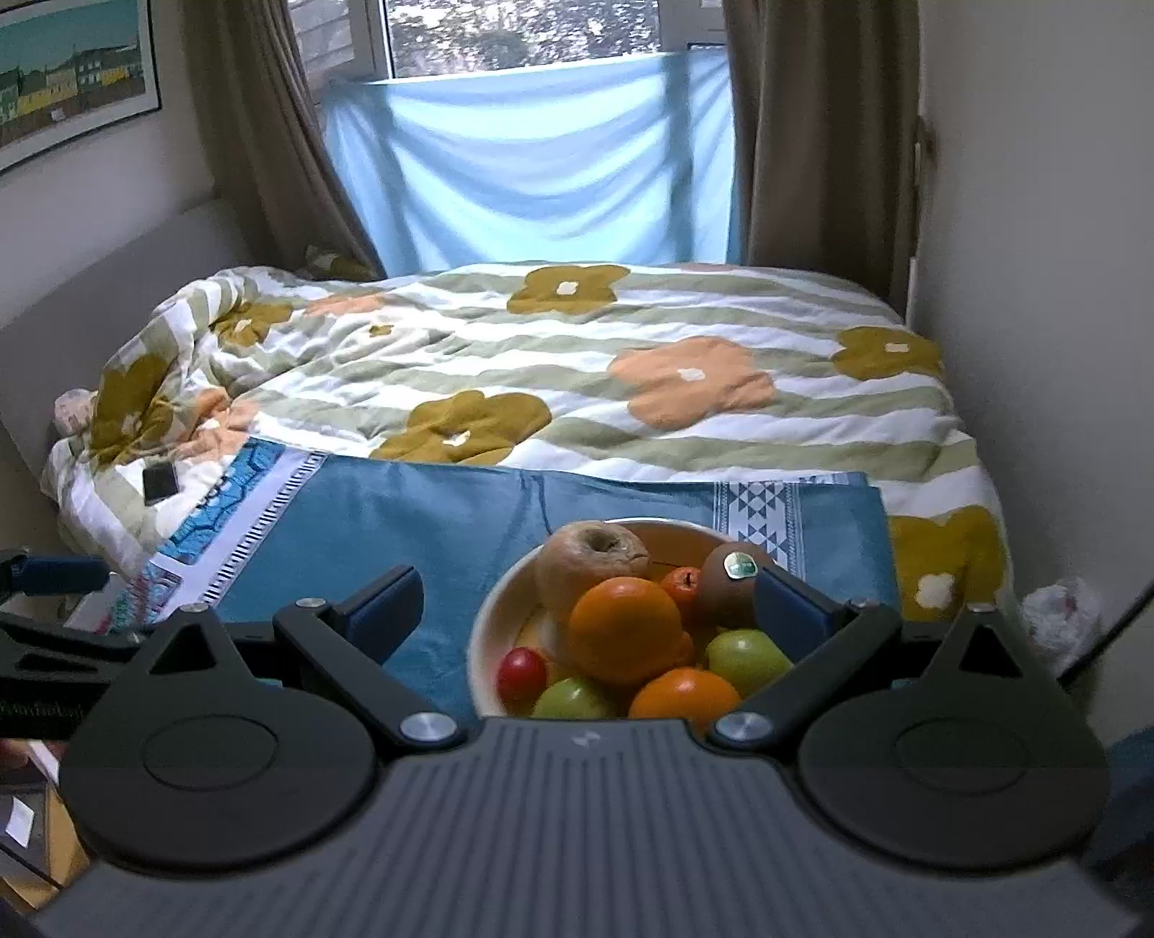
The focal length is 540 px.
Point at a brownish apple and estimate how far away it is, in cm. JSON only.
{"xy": [588, 560], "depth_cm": 31.8}
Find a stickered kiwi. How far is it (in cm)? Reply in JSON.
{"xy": [731, 581], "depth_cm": 30.1}
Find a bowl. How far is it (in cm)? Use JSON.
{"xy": [485, 634], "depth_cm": 32.1}
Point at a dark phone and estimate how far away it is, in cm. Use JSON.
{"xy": [159, 482], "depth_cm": 84.8}
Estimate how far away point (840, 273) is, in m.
1.380
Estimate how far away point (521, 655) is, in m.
0.313
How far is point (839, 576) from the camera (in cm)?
35.7
